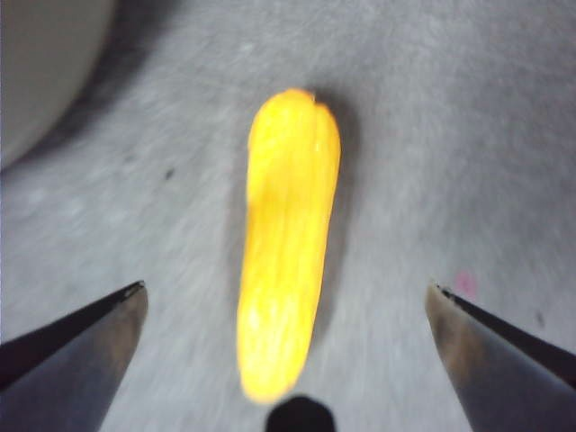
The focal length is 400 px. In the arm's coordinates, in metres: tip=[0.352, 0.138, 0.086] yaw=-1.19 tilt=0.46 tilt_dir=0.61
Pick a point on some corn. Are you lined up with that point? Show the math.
Corn: pixel (284, 238)
Going straight down, the gripper lands at: (304, 281)
Offset right in the image ≈ -0.009 m
Offset up in the image ≈ 0.019 m
Image right, in the arm's axes = (cos(yaw), sin(yaw)) = (cos(-1.19), sin(-1.19)) = (0.372, -0.928)
Image up, in the arm's axes = (-sin(yaw), cos(yaw)) = (0.928, 0.372)
Move = offset right × image right + offset up × image up = -0.009 × (0.372, -0.928) + 0.019 × (0.928, 0.372) = (0.014, 0.015) m
New position = tip + move = (0.352, 0.138) + (0.014, 0.015) = (0.366, 0.153) m
Length of the move = √(0.014² + 0.015²) = 0.021 m
Lined up (within 0.02 m)? 0.021 ≥ 0.02, so no
